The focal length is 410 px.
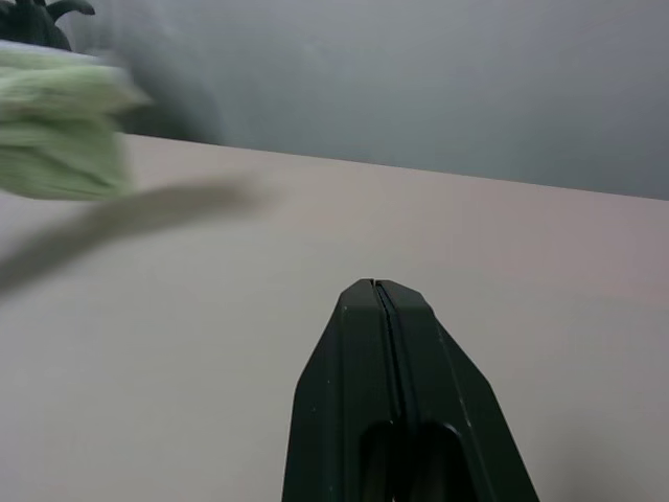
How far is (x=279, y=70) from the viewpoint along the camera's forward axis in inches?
31.12

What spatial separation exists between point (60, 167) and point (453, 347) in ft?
1.13

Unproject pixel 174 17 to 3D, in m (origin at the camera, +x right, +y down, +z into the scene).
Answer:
(-0.308, -0.464, 0.810)

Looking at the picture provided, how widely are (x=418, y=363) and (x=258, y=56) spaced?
0.84m

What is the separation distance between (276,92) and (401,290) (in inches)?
31.44

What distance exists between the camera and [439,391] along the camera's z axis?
0.06 m

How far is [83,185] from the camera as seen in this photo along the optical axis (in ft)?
1.09

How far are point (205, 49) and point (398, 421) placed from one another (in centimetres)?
90.6

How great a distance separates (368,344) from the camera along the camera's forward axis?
6.7cm

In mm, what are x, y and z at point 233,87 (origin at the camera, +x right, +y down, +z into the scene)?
(-193, -330, 829)

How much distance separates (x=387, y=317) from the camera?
0.242ft

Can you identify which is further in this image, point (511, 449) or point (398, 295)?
point (398, 295)

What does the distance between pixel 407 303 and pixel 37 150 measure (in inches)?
13.16

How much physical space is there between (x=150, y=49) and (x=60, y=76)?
652 mm

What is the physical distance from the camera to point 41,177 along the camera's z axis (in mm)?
308

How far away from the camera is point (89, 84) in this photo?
0.997 feet

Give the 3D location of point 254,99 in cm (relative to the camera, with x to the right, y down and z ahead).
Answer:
(-14.9, -30.2, 82.4)

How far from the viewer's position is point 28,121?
0.30 meters

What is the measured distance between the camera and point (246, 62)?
80.4cm
